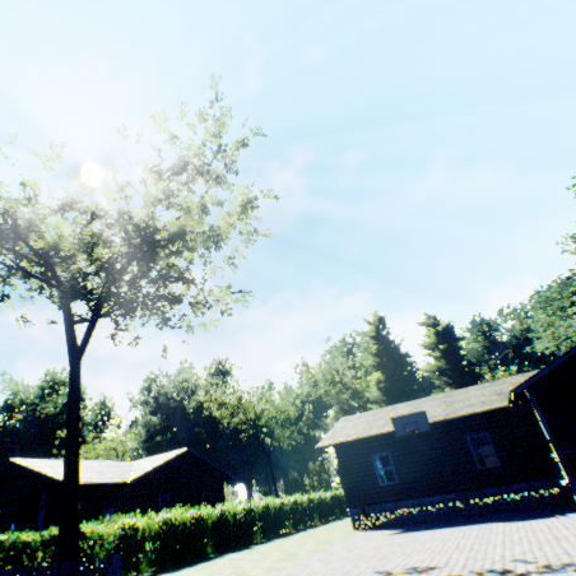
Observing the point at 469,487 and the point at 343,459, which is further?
the point at 343,459

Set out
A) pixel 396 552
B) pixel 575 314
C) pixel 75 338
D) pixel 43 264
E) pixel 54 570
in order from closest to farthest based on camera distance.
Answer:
pixel 54 570, pixel 396 552, pixel 75 338, pixel 43 264, pixel 575 314

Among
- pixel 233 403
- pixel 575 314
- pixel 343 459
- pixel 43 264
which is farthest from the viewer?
pixel 233 403

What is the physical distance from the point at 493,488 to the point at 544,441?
10.8ft

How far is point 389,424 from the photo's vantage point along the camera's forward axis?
2358 centimetres

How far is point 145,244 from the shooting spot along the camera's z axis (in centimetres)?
1561

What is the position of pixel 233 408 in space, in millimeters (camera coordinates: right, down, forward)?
(-9398, 20446, 67388)

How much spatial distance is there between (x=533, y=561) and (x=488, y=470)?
13321mm

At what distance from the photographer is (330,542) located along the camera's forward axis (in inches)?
729

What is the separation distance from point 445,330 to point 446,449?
41.6 metres

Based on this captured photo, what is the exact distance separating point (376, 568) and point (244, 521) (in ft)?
56.2

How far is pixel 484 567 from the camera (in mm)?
9118

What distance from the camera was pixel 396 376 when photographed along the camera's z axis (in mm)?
57140

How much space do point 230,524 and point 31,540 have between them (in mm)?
12539

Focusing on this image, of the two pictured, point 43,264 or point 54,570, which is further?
point 43,264

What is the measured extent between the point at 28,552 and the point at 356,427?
18.1 metres

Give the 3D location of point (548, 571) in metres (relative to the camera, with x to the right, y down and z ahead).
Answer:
(4.80, 5.33, 8.08)

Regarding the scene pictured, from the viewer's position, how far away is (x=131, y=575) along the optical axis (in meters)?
17.2

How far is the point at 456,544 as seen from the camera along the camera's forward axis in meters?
12.7

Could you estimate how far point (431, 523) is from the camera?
66.5ft

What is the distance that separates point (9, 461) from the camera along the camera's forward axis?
2295 cm

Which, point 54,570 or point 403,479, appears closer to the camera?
point 54,570

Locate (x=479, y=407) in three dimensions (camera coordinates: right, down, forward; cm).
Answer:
(954, 611, 2173)
